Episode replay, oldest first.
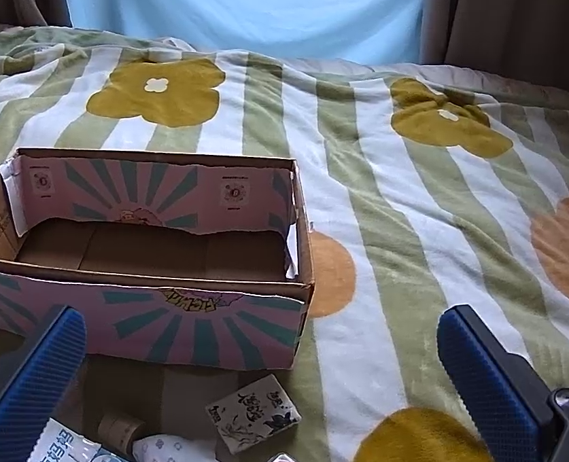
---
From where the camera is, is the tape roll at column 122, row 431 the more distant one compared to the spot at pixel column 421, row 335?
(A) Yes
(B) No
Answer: (B) No
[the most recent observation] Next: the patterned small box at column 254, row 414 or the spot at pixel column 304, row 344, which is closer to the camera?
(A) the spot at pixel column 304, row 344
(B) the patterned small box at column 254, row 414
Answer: (B) the patterned small box at column 254, row 414
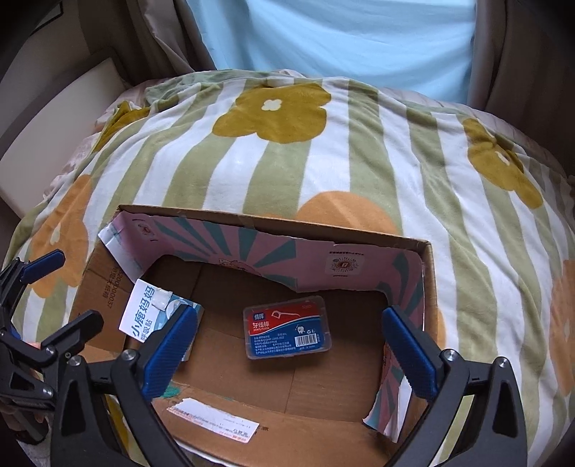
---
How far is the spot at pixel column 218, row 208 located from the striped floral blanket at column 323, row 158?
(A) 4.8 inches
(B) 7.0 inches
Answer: (B) 7.0 inches
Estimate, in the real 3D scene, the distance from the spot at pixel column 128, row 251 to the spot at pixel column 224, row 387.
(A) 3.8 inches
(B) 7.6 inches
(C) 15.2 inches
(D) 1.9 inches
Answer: (B) 7.6 inches
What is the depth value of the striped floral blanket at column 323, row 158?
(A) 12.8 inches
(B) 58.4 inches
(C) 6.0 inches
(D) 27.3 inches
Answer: (A) 12.8 inches
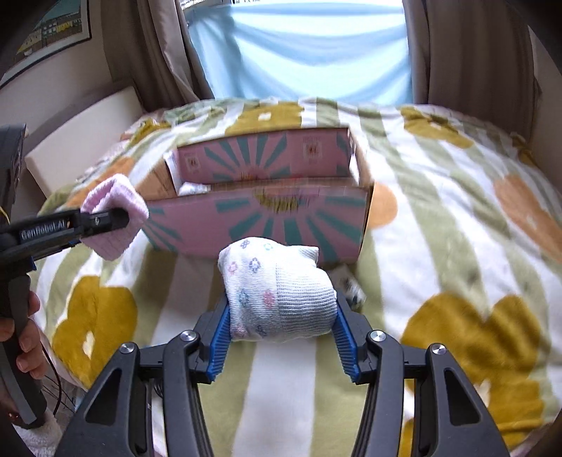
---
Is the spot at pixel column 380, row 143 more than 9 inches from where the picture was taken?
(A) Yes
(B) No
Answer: (A) Yes
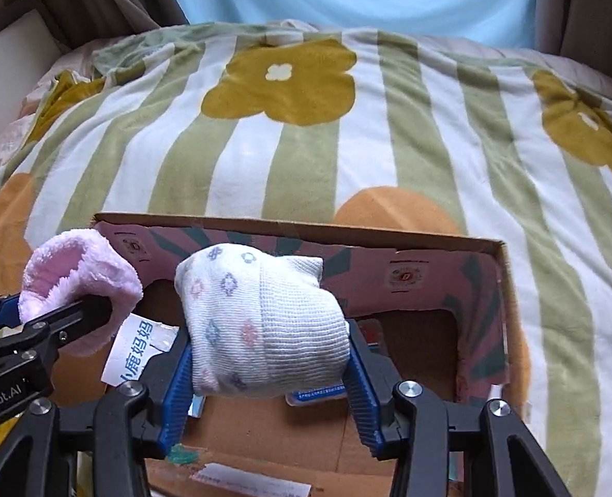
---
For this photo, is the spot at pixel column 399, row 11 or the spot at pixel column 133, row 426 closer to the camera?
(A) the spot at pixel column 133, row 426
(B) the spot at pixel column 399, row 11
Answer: (A) the spot at pixel column 133, row 426
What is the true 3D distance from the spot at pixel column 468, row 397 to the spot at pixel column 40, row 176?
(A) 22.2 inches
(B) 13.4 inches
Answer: (A) 22.2 inches
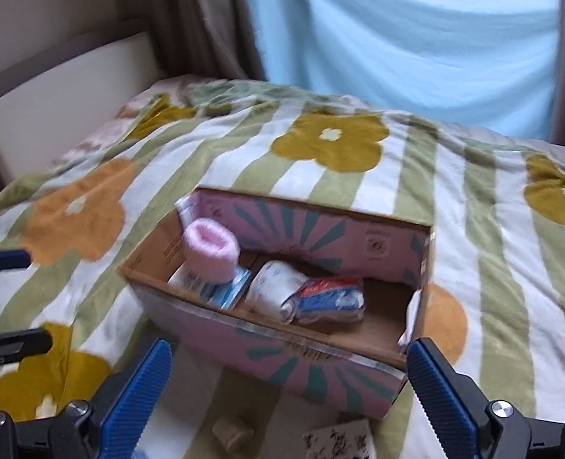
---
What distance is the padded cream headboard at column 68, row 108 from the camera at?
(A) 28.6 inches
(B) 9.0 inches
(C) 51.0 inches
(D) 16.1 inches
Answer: (A) 28.6 inches
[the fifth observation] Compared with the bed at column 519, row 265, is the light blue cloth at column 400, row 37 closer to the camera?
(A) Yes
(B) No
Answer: (B) No
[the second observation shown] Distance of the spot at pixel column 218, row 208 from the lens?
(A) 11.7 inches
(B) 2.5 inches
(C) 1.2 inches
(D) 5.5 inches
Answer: (A) 11.7 inches
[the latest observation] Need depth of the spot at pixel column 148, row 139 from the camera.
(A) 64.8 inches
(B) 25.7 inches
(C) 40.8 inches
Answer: (B) 25.7 inches
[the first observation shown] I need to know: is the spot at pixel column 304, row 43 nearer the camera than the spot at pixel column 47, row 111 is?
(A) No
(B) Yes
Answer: (A) No
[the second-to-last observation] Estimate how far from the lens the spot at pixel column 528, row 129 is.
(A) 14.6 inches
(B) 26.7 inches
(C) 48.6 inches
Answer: (A) 14.6 inches
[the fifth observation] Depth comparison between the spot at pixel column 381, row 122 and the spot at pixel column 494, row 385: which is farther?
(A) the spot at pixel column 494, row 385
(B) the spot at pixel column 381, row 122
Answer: (B) the spot at pixel column 381, row 122
